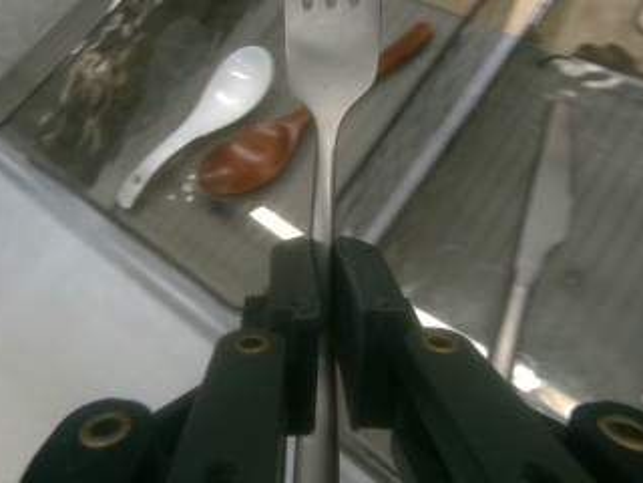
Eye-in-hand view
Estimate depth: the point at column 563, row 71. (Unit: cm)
Around 28 cm
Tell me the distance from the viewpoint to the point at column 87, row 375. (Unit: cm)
Around 24 cm
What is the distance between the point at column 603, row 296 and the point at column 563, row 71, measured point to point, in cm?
Around 14 cm
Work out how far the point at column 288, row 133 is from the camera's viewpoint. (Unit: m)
Around 0.27 m
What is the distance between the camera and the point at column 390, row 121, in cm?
Around 28 cm
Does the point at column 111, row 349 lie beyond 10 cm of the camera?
Yes
